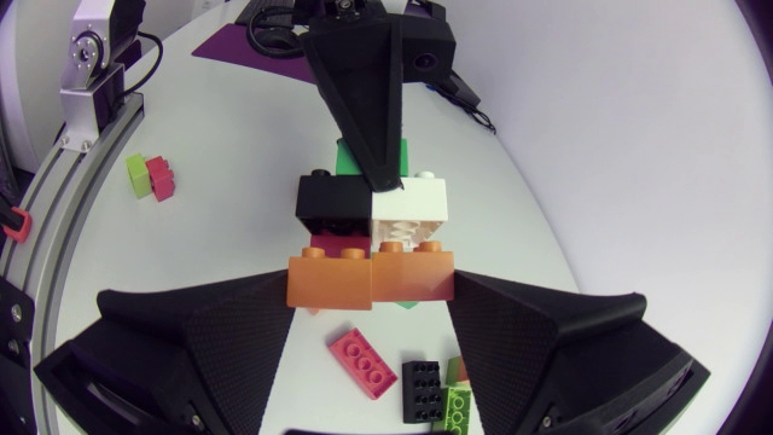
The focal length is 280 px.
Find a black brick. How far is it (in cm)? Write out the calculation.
Location: (333, 199)
Edge pixels: (296, 201), (371, 204)
Apparent span = √((371 − 296)² + (204 − 201)²) = 75 px
True span ≈ 3.2 cm
Depth = focal length × true span ÷ apparent span = 280 × 3.2 ÷ 75 = 11.9 cm
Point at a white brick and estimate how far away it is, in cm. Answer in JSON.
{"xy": [410, 208], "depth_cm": 11.2}
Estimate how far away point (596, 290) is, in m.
0.47
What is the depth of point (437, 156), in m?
0.54
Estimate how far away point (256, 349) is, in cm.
7.3
